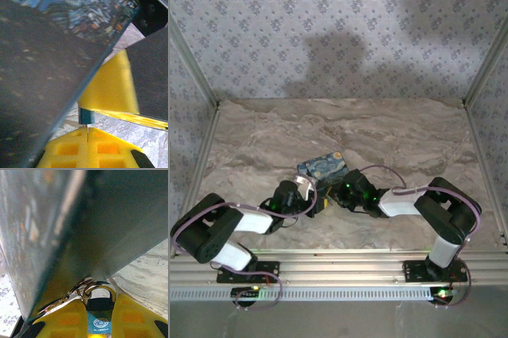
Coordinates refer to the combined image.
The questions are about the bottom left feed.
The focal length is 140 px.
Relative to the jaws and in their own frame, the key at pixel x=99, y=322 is 0.000 m right, 0.010 m down and 0.005 m back.
